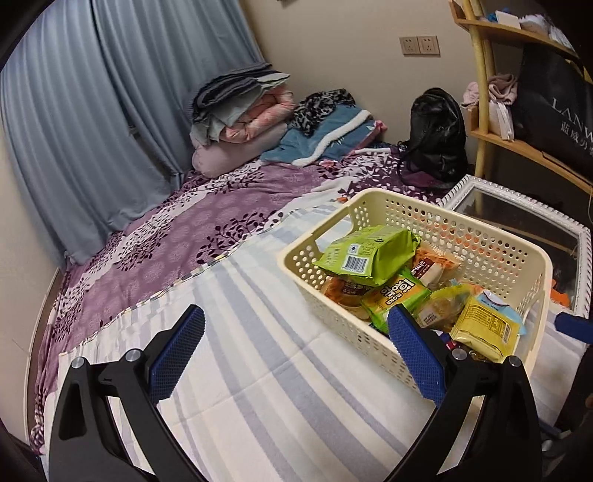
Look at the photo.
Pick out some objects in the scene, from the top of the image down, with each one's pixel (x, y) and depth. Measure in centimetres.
- folded blue blanket: [227, 85], 88.0 cm
- folded pink quilt: [276, 105], 106.8 cm
- black backpack: [435, 146], 57.2 cm
- folded blue blanket: [294, 147], 110.4 cm
- pink pillow: [215, 160], 110.8 cm
- green snack bag: [370, 256], 21.8 cm
- green snack bag: [404, 289], 22.3 cm
- yellow snack package: [444, 306], 16.7 cm

